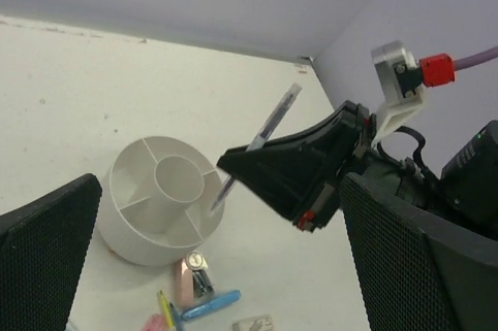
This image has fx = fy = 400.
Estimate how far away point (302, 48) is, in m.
1.000
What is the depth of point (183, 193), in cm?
48.7
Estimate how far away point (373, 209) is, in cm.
11.9
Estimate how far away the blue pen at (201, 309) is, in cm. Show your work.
Physical span ≈ 8.3 cm
Endpoints: (181, 318), (240, 293)
Span in pixels = √((240 - 181)² + (318 - 293)²) = 64 px
Distance = focal length × physical span / span in pixels = 400 × 8.3 / 64 = 51.9 cm
